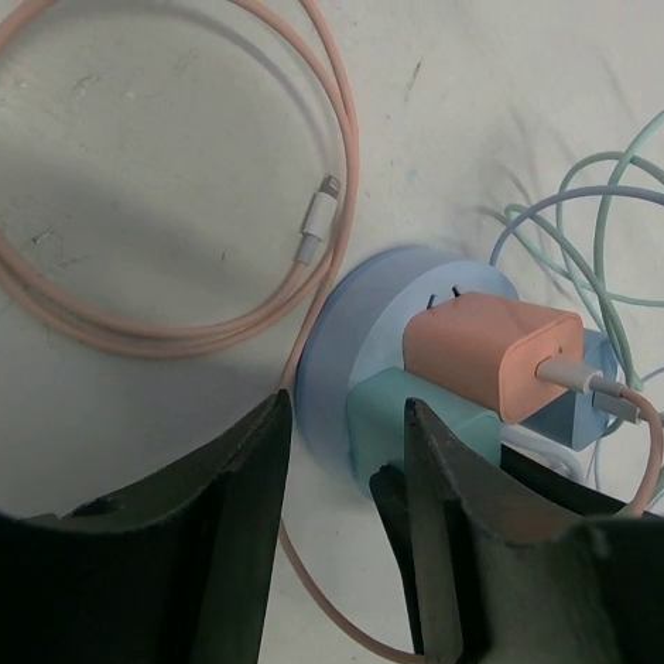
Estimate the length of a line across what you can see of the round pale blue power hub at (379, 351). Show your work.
True size ≈ 8.7 cm
Edge pixels: (307, 444), (456, 256)
Size in the image = √((456 − 307)² + (444 − 256)²) = 240 px
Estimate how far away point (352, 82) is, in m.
0.181
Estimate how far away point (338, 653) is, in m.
0.259
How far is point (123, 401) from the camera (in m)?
0.161
